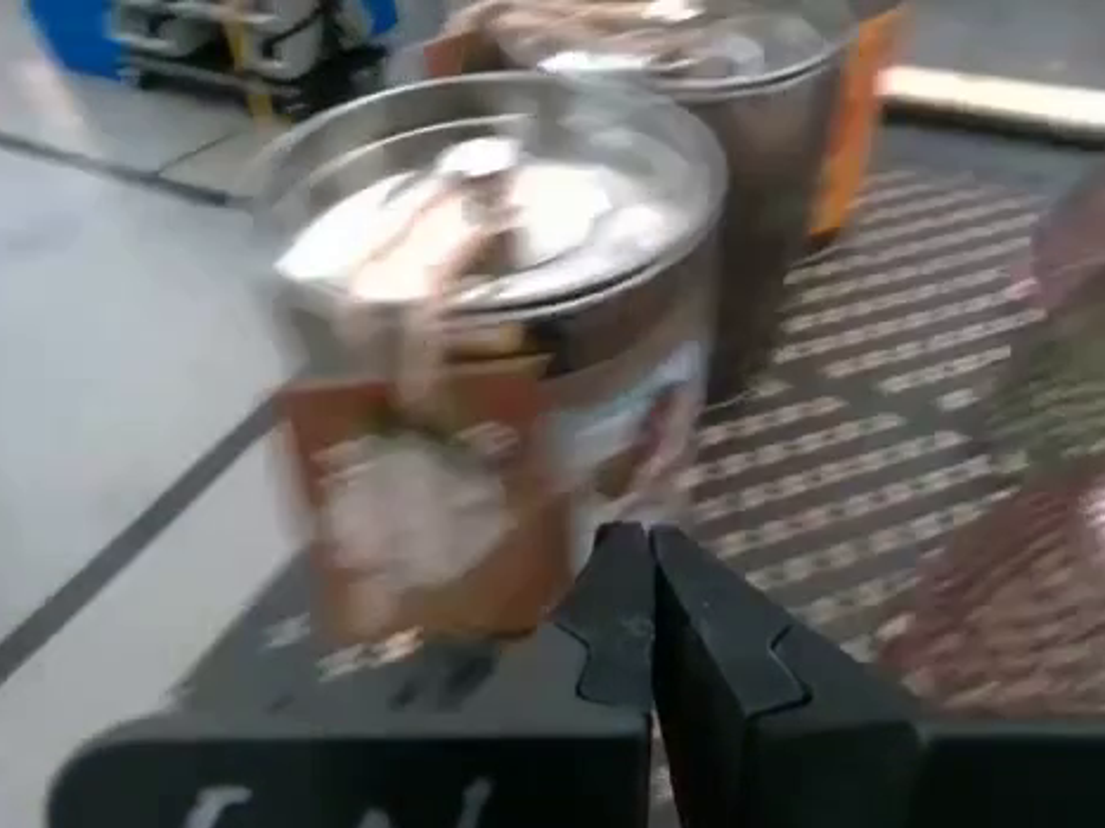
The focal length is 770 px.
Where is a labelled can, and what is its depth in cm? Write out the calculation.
Position in the image: (599, 166)
Edge pixels: (279, 295), (708, 333)
Span in the image = sqrt((708 - 279)**2 + (333 - 295)**2) = 431 px
Actual span ~ 6.6 cm
Depth = focal length * actual span / span in the image = 770 * 6.6 / 431 = 11.8 cm
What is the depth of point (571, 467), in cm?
11.4
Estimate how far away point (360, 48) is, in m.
2.800
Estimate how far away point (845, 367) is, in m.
0.222
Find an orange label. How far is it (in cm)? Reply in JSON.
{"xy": [883, 43], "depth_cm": 21.2}
